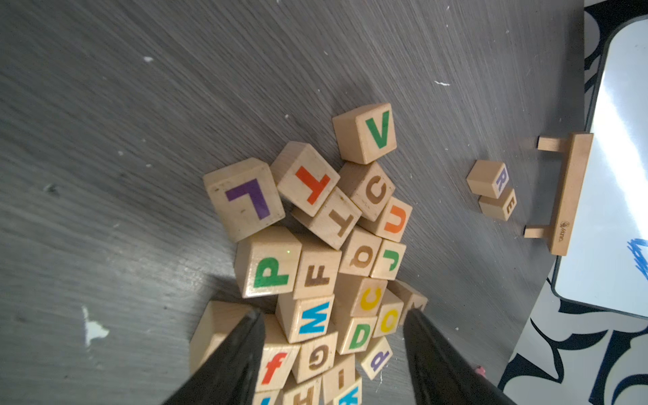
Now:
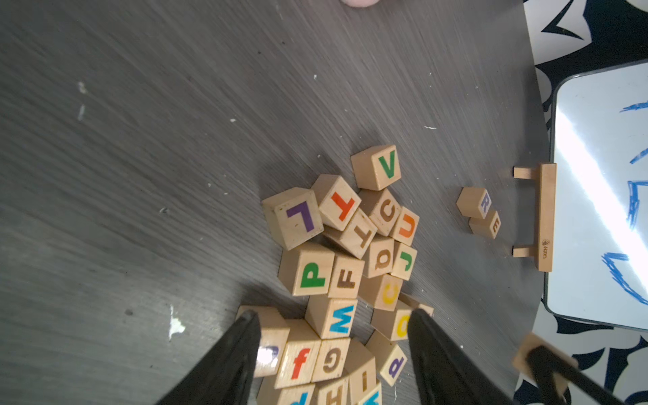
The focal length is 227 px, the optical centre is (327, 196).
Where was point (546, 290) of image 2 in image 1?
[556, 274]
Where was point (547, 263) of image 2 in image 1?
[562, 246]
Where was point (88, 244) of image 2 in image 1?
out of view
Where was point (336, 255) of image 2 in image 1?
[303, 248]
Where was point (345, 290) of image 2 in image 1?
[316, 288]
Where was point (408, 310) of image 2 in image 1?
[398, 303]
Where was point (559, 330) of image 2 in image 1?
[562, 309]
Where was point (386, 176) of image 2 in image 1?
[375, 145]
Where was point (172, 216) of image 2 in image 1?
[67, 196]
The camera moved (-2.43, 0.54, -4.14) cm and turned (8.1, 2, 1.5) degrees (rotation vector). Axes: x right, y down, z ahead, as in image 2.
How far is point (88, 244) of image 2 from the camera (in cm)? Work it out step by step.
In image 1: out of view, so can't triangulate
Estimated depth: about 11.6 cm
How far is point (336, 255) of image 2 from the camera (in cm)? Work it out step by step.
In image 1: (303, 248)
Lens distortion: small
With the camera's turn undone = (303, 248) rotated by (-8.1, -2, -1.5) degrees = (296, 284)
Disparity in x = 296 - 336 = -40 px
Pixels from centre = 296 - 327 = -31 px
Depth = (focal length * move right - pixels from centre * move ahead) / disparity = (227 * (-2.43) - (-31) * (-4.14)) / (-40) = (-551.61 - 128.34) / (-40) = -679.95 / (-40) = 17.0 cm
